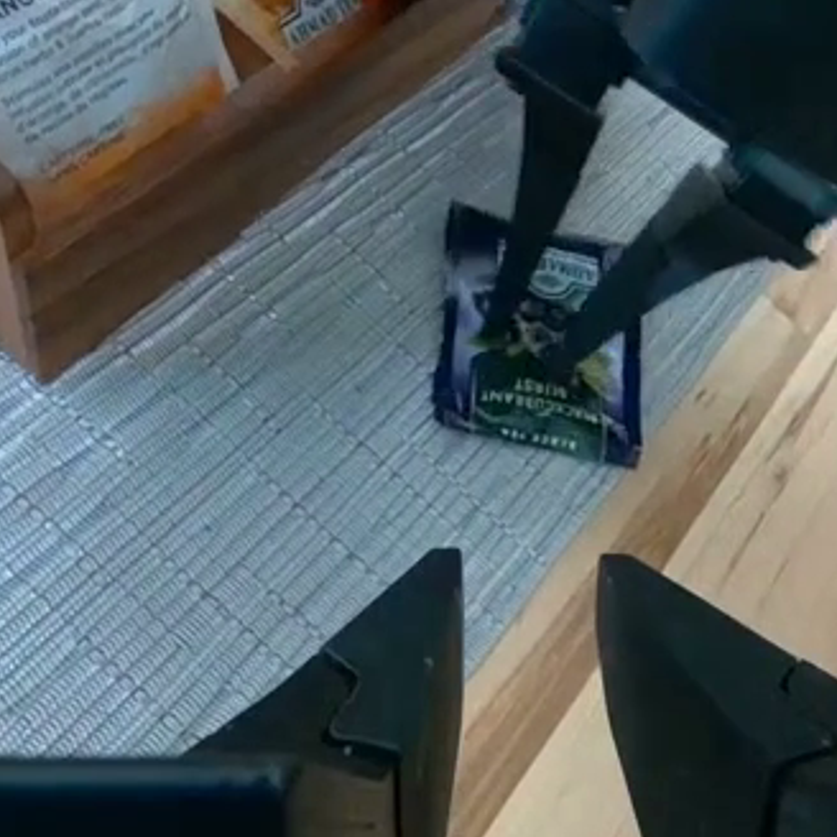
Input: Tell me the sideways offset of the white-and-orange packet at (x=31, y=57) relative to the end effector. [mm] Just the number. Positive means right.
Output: -91
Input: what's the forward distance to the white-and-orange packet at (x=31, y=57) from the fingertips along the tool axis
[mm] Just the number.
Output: 69
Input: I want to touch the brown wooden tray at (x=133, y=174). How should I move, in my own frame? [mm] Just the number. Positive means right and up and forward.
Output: (-80, 51, 82)
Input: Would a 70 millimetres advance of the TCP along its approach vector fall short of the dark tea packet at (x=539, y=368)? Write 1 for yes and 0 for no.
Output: 1
